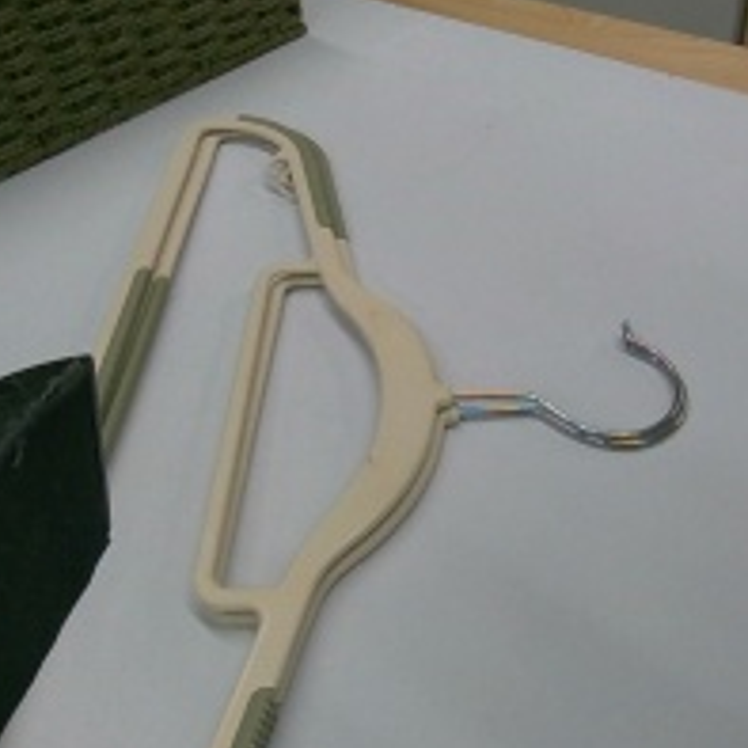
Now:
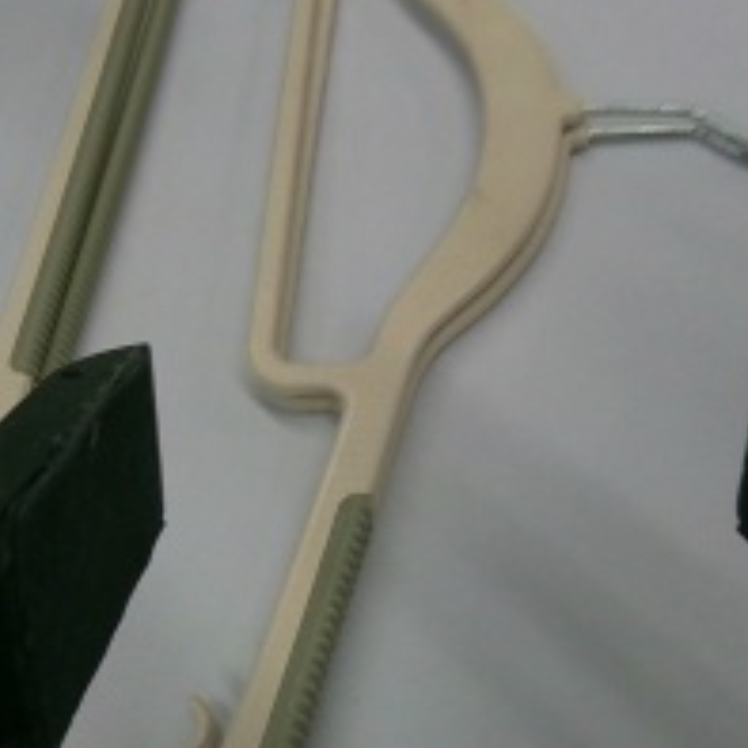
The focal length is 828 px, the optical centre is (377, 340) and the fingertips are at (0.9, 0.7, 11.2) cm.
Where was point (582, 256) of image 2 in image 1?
[449, 506]
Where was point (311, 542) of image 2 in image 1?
[227, 726]
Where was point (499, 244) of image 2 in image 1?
[386, 494]
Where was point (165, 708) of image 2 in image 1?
out of view
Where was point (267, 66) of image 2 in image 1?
[226, 358]
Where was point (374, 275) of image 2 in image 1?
[293, 520]
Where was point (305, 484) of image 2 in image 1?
[227, 684]
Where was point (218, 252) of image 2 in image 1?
[178, 502]
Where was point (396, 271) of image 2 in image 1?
[310, 517]
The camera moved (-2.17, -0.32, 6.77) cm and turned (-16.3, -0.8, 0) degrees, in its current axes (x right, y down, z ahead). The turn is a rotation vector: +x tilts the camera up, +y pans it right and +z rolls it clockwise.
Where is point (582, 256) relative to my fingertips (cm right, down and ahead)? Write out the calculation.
Same point in image 1: (449, 506)
Lens distortion: small
Without the rotation = (449, 506) rotated by (16.3, 0.8, 0) degrees = (460, 268)
Parallax in x = 460 - 582 = -122 px
Pixels from centre = 460 - 377 = 83 px
Depth = (focal length × move right - pixels from centre × move ahead) / parallax = (828 × (-2.17) - 83 × 6.77) / (-122) = (-1796.76 - 561.91) / (-122) = -2358.67 / (-122) = 19.3 cm
Right of the camera = (x - centre x) × depth / focal length = (582 - 377) × 19.3 / 828 = 4.8 cm
Down from the camera = (y - centre y) × depth / focal length = (256 - 340) × 19.3 / 828 = -2.0 cm
Offset = (right, down, depth) - fingertips = (4.8, -2.0, 19.3) - (0.9, 0.7, 11.2) = (3.9, -2.7, 8.1) cm
Between the fingers? no
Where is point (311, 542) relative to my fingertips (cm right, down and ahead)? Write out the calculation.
Same point in image 1: (227, 726)
Lens distortion: small
Without the rotation = (227, 726) rotated by (16.3, 0.8, 0) degrees = (251, 466)
Parallax in y = 466 - 542 = -76 px
Pixels from centre = 466 - 340 = 126 px
Depth = (focal length × move down - pixels from centre × move ahead) / parallax = (828 × (-0.32) - 126 × 6.77) / (-76) = (-264.96 - 853.02) / (-76) = -1117.98 / (-76) = 14.7 cm
Right of the camera = (x - centre x) × depth / focal length = (311 - 377) × 14.7 / 828 = -1.2 cm
Down from the camera = (y - centre y) × depth / focal length = (542 - 340) × 14.7 / 828 = 3.6 cm
Offset = (right, down, depth) - fingertips = (-1.2, 3.6, 14.7) - (0.9, 0.7, 11.2) = (-2.1, 2.9, 3.5) cm
Between the fingers? no
